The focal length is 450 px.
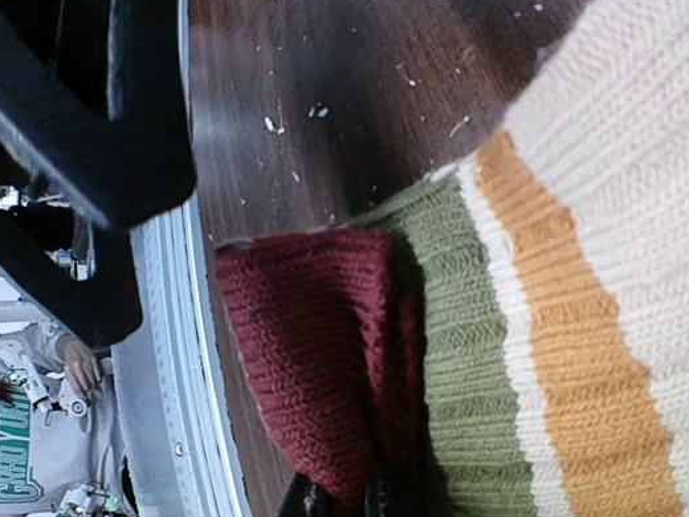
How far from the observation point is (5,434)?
2.600 feet

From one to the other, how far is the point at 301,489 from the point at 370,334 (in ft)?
0.108

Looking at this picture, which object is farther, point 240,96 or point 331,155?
point 240,96

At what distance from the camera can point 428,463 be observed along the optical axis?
8.0cm

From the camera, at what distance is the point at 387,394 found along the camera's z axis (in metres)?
0.082

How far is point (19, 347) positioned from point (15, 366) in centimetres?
4.7

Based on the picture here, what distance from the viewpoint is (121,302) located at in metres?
0.093

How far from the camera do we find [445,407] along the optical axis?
0.077 meters

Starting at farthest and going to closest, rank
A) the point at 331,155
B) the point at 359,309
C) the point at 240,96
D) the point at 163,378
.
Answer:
the point at 163,378 > the point at 240,96 > the point at 331,155 > the point at 359,309

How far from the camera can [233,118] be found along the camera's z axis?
0.190 meters

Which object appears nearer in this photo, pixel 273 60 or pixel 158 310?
pixel 273 60

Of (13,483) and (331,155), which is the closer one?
(331,155)

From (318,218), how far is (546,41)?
3.22 inches

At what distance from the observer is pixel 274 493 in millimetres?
163

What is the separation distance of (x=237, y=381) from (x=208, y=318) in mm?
45

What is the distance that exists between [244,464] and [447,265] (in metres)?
0.158

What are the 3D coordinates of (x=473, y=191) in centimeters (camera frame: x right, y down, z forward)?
(2.1, -1.1, 7.2)

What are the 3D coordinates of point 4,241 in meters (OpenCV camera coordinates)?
(-0.078, -0.003, 0.082)

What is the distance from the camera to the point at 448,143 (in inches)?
3.51

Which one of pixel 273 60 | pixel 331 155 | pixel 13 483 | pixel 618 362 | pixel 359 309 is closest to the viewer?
pixel 618 362

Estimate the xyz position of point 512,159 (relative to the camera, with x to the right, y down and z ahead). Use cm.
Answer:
(2.5, -1.5, 6.3)

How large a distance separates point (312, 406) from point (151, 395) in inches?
13.02

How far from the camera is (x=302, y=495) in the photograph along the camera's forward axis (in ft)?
0.249
